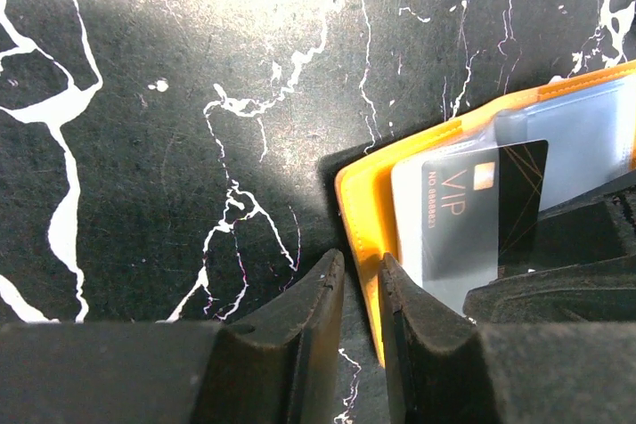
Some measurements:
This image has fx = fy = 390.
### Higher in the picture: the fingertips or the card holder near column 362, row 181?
The card holder near column 362, row 181.

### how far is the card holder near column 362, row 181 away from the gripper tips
~33 millimeters.

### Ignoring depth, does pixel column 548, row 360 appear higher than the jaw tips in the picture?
No.

